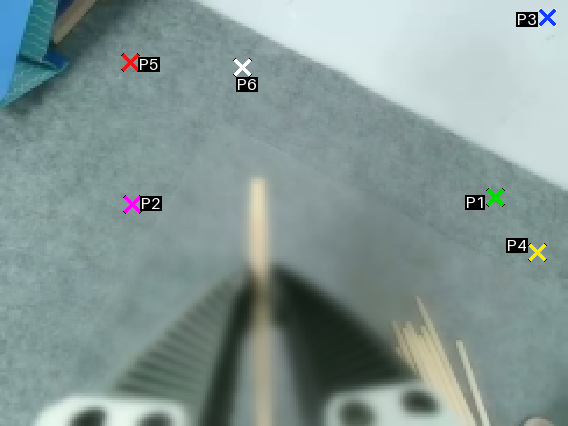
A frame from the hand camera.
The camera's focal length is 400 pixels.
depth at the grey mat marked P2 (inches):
13.2
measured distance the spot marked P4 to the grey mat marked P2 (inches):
15.1
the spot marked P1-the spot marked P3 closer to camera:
spot marked P3
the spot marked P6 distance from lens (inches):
15.8
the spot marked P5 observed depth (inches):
14.9
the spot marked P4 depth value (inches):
15.6
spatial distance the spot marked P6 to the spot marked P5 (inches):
4.2
